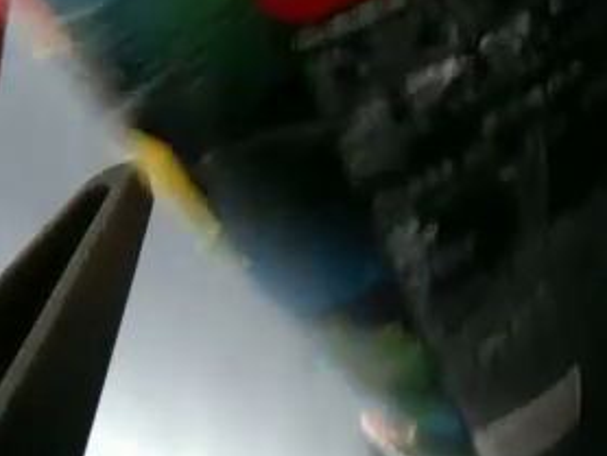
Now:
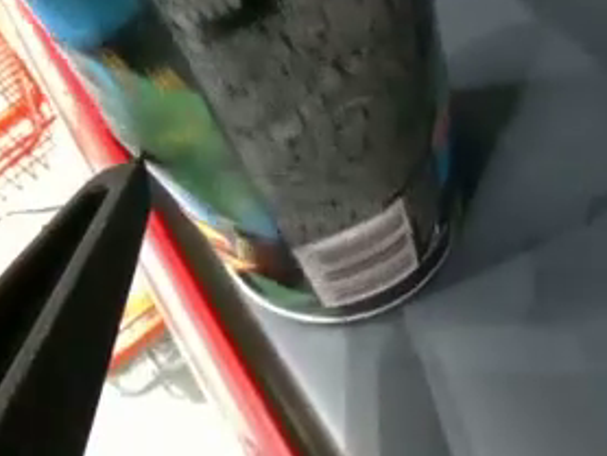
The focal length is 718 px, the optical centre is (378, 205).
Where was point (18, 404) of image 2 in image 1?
on the gripper
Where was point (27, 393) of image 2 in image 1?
on the gripper
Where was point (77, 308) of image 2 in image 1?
on the gripper
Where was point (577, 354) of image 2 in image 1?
out of view
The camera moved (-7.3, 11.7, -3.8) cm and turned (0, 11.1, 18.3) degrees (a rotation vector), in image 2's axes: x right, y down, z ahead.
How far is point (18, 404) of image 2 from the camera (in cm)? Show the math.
In image 1: it moves with the camera, so can't triangulate
Depth ≈ 7.8 cm
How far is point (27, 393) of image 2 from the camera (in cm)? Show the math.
In image 1: it moves with the camera, so can't triangulate
Depth ≈ 8.0 cm
